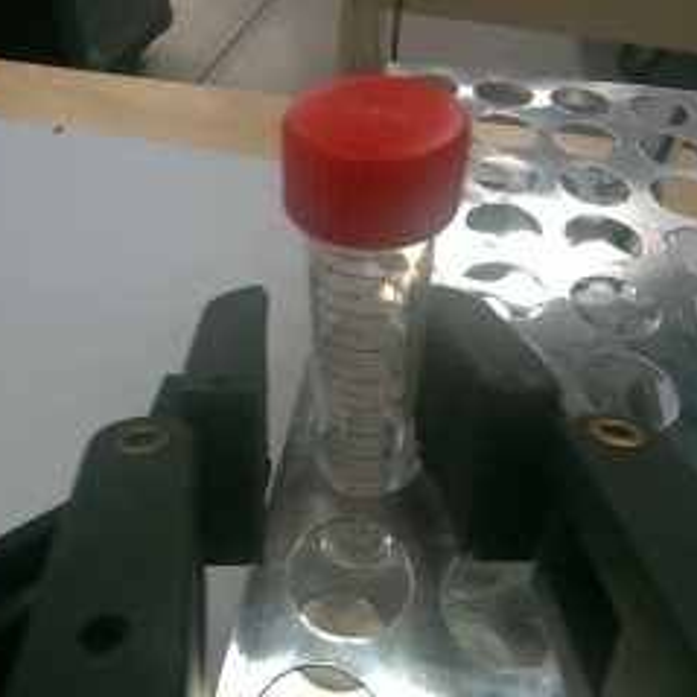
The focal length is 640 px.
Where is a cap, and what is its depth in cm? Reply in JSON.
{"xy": [377, 129], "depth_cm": 5.8}
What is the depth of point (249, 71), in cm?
186.3
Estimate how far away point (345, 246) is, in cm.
6.4
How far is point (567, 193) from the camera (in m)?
0.17
